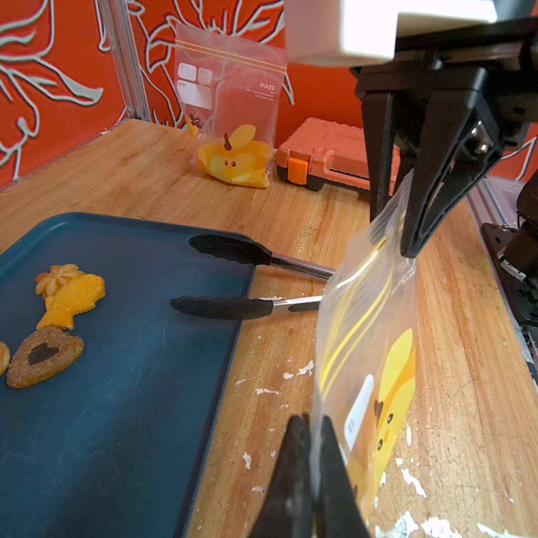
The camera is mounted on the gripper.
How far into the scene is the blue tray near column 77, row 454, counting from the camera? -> ~21.8 cm
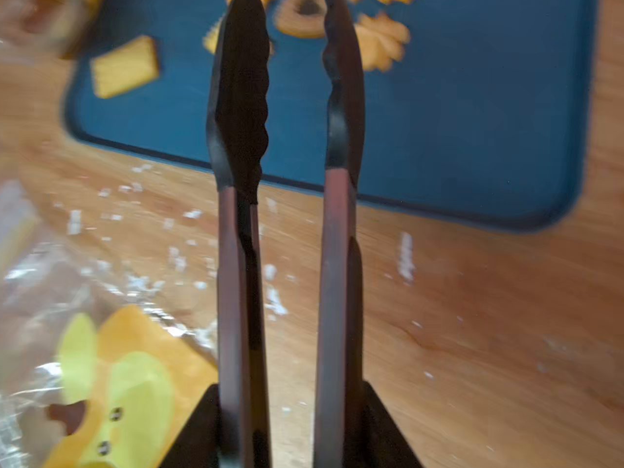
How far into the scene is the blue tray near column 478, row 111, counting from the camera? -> ~22.2 cm
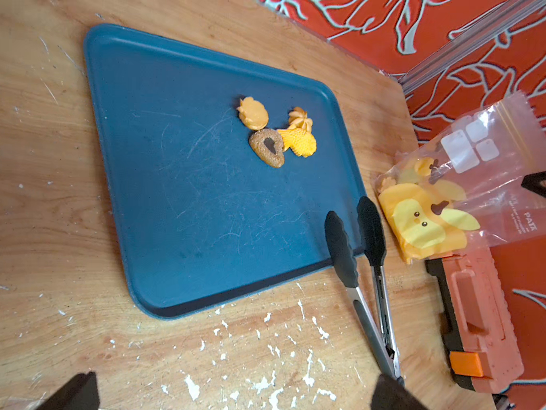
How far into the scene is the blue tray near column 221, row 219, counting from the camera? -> ~28.7 cm
